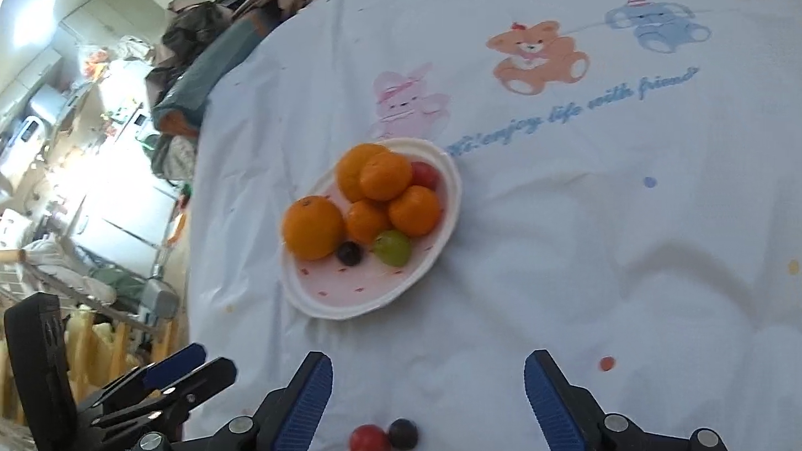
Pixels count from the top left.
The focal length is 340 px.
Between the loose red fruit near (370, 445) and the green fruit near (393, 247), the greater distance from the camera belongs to the green fruit.
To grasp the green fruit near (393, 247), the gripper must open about 3.3 centimeters.
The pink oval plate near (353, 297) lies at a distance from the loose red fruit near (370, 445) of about 13.0 centimeters.
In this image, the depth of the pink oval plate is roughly 29.3 centimeters.
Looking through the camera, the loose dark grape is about 21.6 centimeters away.
